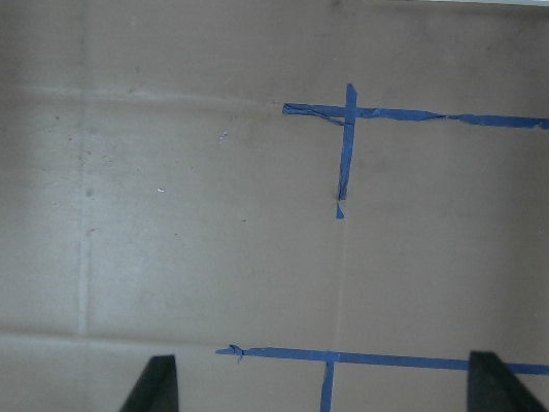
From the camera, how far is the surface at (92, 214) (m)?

0.470 m

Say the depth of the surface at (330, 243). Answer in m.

0.466 m

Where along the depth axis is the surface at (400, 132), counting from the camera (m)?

0.450 m

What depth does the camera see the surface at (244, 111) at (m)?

0.452 m

